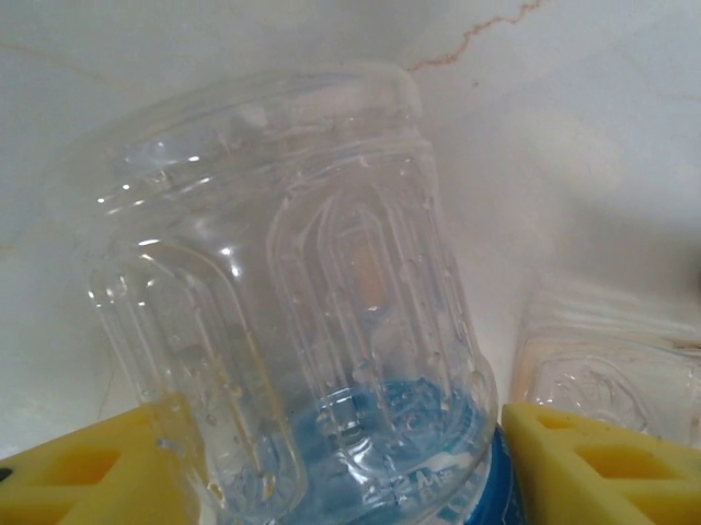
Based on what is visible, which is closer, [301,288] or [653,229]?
[301,288]

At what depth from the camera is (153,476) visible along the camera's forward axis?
0.061m

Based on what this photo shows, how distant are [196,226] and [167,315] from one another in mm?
22

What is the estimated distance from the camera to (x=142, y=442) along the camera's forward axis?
71 mm

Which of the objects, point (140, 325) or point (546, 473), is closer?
point (546, 473)

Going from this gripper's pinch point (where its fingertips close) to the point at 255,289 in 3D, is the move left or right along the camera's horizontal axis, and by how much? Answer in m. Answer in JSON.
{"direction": "left", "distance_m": 0.025}

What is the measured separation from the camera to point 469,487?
73mm

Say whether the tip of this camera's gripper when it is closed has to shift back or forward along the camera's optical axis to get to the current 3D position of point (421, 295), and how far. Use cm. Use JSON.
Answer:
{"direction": "forward", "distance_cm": 3.1}

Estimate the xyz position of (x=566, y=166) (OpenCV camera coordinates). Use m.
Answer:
(0.073, -0.032, 0.144)

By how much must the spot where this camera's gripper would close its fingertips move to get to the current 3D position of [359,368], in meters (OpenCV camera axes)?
(0.001, -0.006, 0.022)

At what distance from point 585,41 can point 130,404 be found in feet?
0.581

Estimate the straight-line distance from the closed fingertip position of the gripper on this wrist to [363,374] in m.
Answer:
0.022

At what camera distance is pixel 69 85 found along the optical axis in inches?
3.86

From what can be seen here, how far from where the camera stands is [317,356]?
111 mm

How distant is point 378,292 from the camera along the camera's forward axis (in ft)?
0.391

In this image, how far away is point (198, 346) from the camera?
10.2 centimetres

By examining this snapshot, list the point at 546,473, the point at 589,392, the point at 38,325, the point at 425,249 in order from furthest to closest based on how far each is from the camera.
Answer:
the point at 589,392 → the point at 425,249 → the point at 38,325 → the point at 546,473

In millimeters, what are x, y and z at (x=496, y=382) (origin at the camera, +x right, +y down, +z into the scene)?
(47, 39, 139)

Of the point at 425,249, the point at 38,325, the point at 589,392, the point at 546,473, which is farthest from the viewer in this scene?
the point at 589,392

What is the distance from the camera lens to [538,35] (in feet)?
0.452

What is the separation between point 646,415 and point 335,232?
142mm

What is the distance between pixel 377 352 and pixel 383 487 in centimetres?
4.6

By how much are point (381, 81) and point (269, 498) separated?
0.350ft

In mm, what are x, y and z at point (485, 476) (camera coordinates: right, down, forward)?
(24, 38, 76)

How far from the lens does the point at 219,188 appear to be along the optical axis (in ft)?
0.347

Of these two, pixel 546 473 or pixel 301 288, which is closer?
pixel 546 473

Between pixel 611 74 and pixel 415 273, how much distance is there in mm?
102
